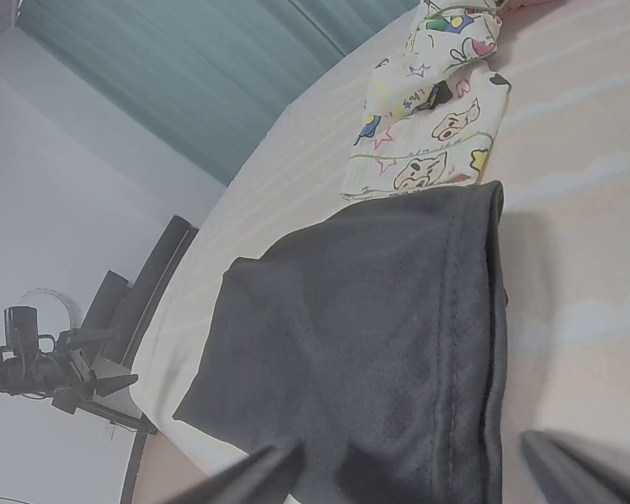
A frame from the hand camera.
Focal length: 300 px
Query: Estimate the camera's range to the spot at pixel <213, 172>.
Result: 2680 mm
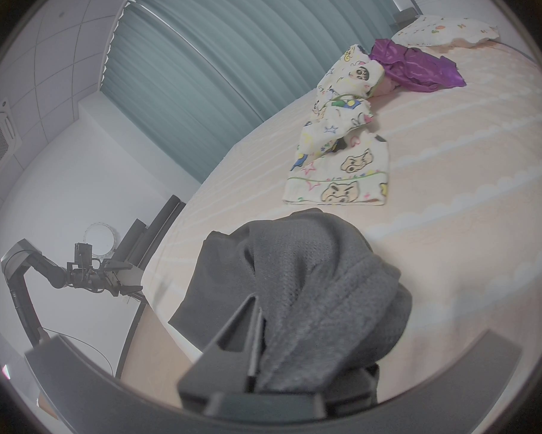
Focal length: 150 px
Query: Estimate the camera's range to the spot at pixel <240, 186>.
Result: 450 mm
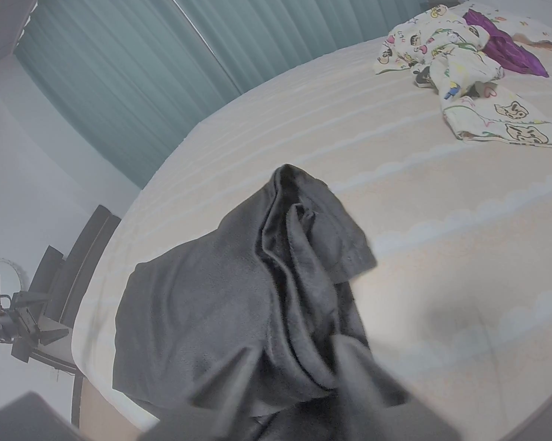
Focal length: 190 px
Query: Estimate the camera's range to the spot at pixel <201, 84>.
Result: 1322 mm
